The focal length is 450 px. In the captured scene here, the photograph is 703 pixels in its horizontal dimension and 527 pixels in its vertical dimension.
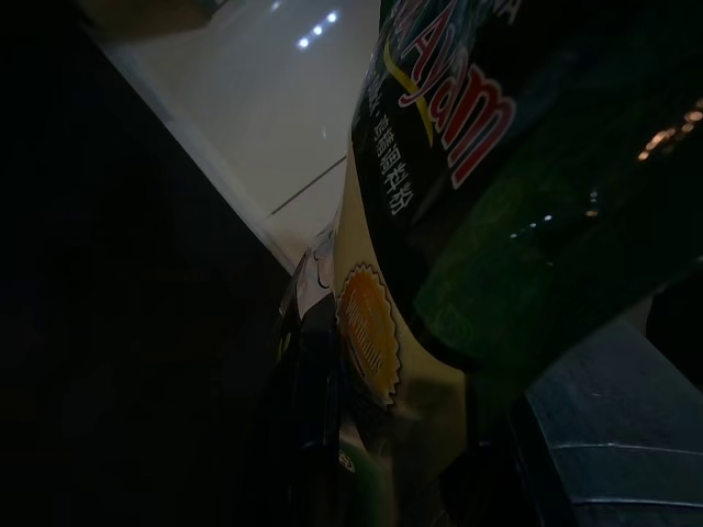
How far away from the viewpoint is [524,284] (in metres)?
0.063

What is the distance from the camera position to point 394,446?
7.6 cm

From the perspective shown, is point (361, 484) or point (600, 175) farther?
point (361, 484)

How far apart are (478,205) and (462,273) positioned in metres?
0.011

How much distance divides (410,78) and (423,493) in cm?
7.1

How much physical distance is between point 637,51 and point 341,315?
0.194ft

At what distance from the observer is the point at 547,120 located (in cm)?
5.9

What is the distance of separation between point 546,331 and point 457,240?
0.060ft

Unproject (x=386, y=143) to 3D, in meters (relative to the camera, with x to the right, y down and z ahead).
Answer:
(0.005, -0.021, 0.078)

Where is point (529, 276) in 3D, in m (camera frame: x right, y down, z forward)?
(0.024, 0.002, 0.062)

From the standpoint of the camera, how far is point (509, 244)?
6.4 cm

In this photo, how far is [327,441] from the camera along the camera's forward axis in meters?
0.066

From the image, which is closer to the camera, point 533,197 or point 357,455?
point 533,197

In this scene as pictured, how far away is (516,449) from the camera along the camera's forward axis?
6.6cm

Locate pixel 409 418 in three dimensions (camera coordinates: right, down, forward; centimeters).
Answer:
(0.9, 2.5, 7.2)

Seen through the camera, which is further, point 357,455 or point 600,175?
point 357,455

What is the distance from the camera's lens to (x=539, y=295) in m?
0.062

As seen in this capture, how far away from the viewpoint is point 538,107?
0.198 ft

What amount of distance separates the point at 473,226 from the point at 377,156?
22 millimetres

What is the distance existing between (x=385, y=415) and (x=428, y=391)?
11 millimetres

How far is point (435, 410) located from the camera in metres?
0.069
